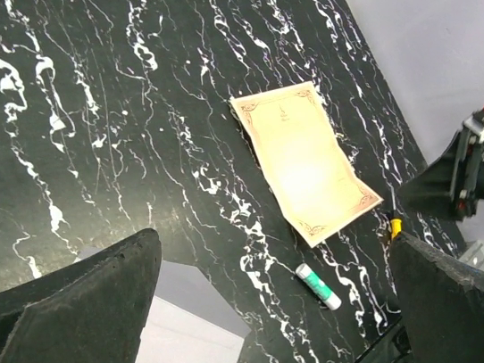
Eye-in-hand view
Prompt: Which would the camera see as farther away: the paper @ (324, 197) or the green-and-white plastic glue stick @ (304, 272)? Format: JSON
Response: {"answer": "paper"}

